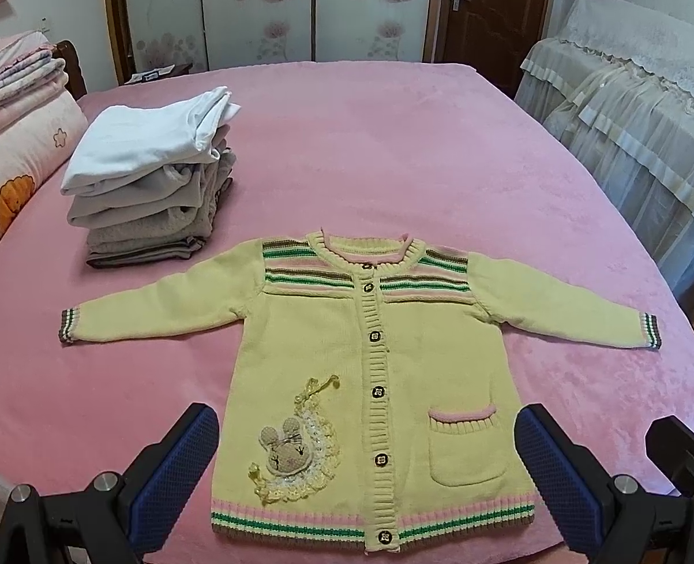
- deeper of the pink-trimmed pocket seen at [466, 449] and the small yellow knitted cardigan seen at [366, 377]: small yellow knitted cardigan
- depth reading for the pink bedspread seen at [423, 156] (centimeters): 70.8
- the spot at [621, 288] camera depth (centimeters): 45.7
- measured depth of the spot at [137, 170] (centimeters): 40.2
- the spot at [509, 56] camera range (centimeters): 235.0
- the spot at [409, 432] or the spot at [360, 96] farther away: spot at [360, 96]
